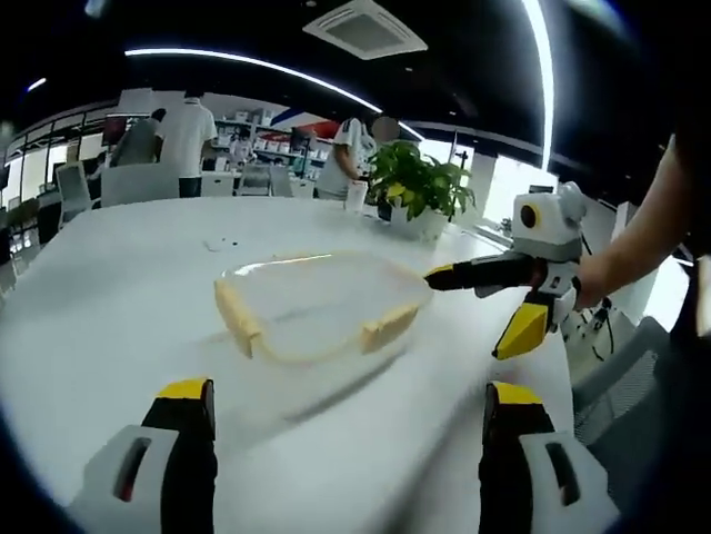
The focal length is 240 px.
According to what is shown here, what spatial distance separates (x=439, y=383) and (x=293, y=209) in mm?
765

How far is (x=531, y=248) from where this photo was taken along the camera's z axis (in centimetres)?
19.2

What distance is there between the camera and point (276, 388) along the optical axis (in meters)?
0.161

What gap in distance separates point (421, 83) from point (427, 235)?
13.270 feet

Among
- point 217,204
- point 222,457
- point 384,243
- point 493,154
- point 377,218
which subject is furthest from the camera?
point 493,154

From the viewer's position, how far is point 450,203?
28.03 inches

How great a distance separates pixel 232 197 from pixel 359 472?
1.025m

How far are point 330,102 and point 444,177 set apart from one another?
16.325 feet

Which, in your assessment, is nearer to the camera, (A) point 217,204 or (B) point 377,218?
(A) point 217,204

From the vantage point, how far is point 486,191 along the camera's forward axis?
472.6cm

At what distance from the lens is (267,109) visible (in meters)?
4.062

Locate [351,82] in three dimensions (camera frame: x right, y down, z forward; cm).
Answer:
(-1.3, -364.4, 335.6)

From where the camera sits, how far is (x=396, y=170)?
69.1 cm

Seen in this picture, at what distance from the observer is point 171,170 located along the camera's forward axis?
88.7cm

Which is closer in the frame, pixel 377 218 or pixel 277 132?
pixel 377 218

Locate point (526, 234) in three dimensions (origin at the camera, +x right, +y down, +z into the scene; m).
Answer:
(0.178, -0.043, 0.191)

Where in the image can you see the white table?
(100,300)

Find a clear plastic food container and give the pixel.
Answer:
[317,302]

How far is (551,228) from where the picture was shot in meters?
0.155
